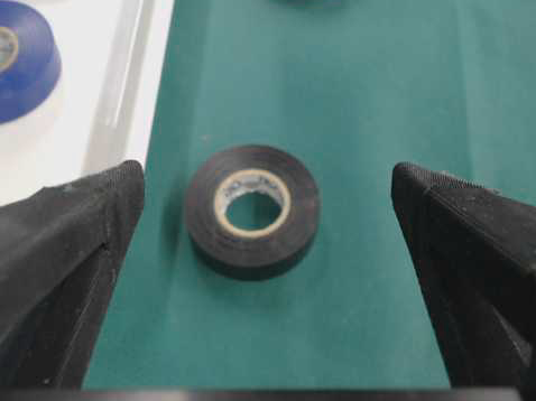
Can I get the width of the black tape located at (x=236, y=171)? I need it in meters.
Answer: 0.064 m
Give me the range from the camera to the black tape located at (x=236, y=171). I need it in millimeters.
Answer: 353 mm
